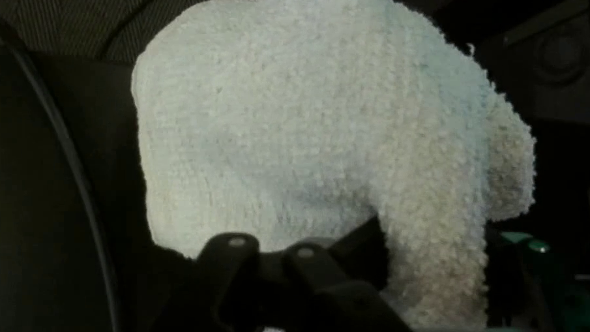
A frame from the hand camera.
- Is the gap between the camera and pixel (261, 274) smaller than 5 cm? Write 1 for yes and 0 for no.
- 0
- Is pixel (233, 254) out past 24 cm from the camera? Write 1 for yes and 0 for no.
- 0
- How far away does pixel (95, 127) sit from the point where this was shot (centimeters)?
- Its depth is about 29.3 cm.
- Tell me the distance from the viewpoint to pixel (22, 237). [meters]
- Approximately 0.284 m.
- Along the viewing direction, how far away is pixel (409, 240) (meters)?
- Looks like 0.128 m.
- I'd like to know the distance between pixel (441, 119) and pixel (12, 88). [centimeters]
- Straight line: 25.7 cm.
